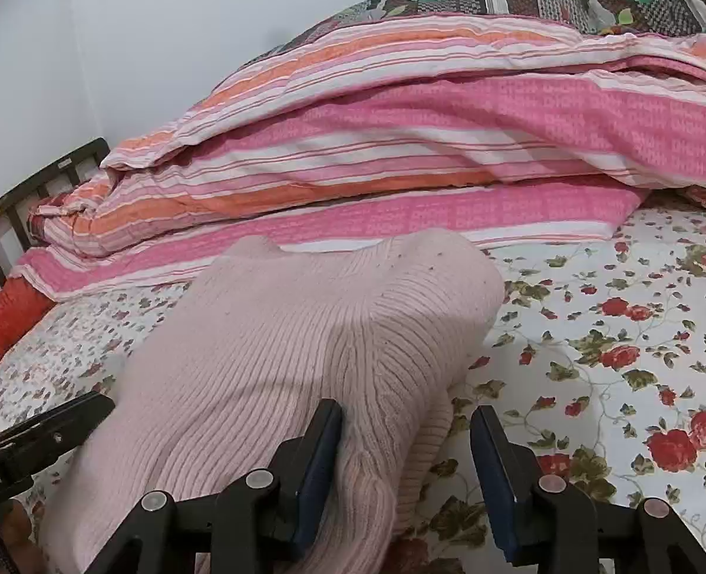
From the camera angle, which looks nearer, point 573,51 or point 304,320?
point 304,320

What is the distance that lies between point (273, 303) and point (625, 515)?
18.8 centimetres

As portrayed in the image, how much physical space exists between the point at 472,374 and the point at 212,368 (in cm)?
12.7

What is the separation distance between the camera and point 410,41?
30.0 centimetres

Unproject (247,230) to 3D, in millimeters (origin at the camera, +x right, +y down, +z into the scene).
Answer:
(-133, -72, 437)

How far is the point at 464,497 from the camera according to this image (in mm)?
113

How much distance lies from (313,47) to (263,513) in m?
0.460

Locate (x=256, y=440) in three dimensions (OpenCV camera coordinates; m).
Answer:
(-0.036, 0.054, 0.119)

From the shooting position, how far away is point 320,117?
0.342 metres

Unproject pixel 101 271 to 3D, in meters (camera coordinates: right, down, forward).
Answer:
(-0.493, -0.042, 0.584)

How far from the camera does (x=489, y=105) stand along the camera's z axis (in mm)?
265

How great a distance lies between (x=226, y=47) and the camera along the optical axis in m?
0.688

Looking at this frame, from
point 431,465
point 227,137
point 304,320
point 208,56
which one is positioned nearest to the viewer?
point 431,465

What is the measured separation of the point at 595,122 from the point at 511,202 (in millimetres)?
107

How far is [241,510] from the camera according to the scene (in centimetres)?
6.4

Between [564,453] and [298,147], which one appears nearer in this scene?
[564,453]

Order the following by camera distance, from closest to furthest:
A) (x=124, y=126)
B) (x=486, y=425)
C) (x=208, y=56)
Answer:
1. (x=486, y=425)
2. (x=208, y=56)
3. (x=124, y=126)

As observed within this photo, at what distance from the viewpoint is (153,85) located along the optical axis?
82.3cm

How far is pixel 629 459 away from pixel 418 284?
0.371 feet

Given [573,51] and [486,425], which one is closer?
[486,425]

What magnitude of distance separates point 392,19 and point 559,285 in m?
0.368

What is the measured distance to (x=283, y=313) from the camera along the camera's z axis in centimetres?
18.6

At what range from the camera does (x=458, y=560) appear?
91 millimetres
